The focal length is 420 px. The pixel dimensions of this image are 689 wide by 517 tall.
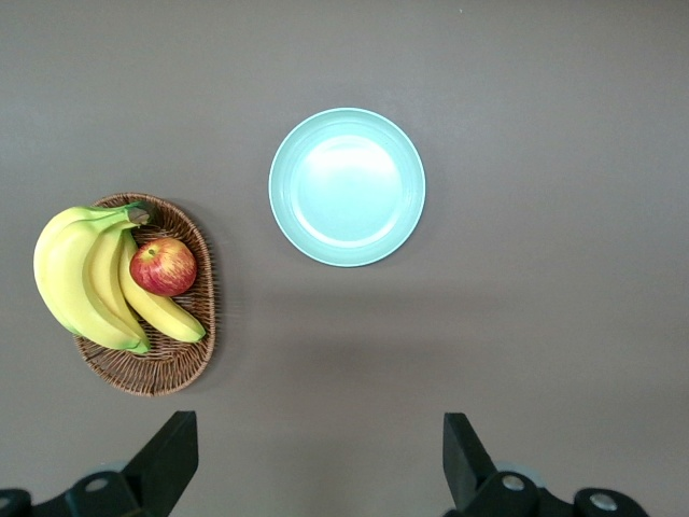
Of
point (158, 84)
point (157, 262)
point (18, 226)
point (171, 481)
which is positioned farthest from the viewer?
point (18, 226)

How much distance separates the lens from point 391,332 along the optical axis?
0.573 meters

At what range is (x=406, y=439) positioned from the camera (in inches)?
23.37

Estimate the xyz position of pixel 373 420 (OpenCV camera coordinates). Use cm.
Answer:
(3.6, 22.4, 59.3)

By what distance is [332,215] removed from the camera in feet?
1.796

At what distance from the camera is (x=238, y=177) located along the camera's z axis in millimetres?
556

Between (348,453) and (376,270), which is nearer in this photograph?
(376,270)

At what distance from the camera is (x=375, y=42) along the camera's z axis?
52.1cm

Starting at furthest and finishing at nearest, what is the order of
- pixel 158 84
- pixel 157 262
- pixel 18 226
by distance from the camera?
pixel 18 226
pixel 158 84
pixel 157 262

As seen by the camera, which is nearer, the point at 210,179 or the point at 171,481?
the point at 171,481

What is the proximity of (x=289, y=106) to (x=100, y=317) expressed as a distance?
0.347 m

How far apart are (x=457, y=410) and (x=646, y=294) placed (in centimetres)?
29.4

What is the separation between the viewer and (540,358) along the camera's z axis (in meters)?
0.564

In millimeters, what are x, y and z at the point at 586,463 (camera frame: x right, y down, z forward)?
(335, 282, 581)

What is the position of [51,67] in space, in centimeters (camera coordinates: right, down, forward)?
(-39.5, -26.1, 55.1)

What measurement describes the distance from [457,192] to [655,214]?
253mm

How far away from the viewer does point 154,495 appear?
11.7 cm

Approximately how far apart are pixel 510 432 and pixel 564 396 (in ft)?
0.291

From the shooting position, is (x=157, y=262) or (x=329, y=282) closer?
(x=157, y=262)

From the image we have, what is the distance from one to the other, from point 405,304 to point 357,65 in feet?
1.035

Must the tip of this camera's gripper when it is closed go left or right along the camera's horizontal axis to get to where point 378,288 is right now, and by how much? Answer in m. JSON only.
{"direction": "right", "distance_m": 0.052}

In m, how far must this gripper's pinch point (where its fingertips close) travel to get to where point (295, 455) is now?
0.500

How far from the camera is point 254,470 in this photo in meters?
0.617

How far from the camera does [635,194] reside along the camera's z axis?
526 mm

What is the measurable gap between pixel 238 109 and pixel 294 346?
1.073 feet

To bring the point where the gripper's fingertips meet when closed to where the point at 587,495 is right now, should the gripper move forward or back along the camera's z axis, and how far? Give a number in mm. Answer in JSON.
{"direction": "back", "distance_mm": 66}

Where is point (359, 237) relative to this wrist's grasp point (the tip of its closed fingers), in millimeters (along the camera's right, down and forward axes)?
(25, -96, 384)
